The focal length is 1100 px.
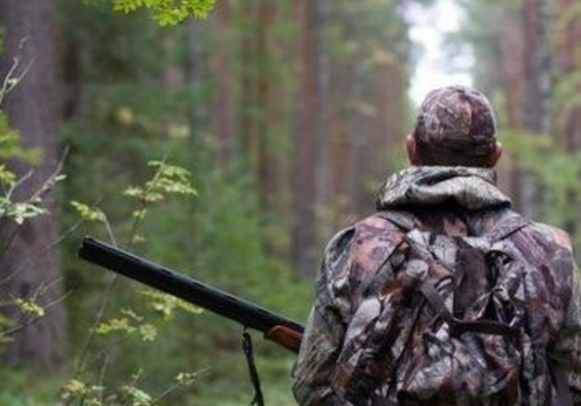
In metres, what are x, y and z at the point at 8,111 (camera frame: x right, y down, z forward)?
(-2.95, -0.96, 11.52)

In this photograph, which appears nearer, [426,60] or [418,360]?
[418,360]

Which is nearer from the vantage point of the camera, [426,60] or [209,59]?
[209,59]

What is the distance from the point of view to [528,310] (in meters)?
3.23

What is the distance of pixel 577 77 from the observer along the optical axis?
83.6ft

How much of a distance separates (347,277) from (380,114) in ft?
170

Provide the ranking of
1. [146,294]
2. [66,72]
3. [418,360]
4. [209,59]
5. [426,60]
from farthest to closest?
[426,60] > [209,59] > [66,72] > [146,294] > [418,360]

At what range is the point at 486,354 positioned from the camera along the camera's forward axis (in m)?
3.07

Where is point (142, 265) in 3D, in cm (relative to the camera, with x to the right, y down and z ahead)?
(-55, 23, 407)

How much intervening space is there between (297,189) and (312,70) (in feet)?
12.1

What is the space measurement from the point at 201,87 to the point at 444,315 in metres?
12.1

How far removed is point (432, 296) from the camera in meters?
3.18

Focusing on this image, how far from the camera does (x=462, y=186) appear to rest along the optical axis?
3.39 meters

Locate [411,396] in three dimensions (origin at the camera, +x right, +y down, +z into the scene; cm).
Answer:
(34, 54, 306)

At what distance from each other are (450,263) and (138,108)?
41.8ft

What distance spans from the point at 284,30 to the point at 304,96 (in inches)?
97.7

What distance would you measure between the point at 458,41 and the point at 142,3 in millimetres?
64066

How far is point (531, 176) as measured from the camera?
22790mm

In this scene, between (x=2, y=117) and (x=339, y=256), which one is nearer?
(x=339, y=256)

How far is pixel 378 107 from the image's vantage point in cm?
5390

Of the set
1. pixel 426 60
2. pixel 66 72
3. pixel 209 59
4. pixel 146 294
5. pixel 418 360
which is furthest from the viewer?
pixel 426 60

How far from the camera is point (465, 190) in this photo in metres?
3.38

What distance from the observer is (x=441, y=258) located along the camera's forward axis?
330 centimetres
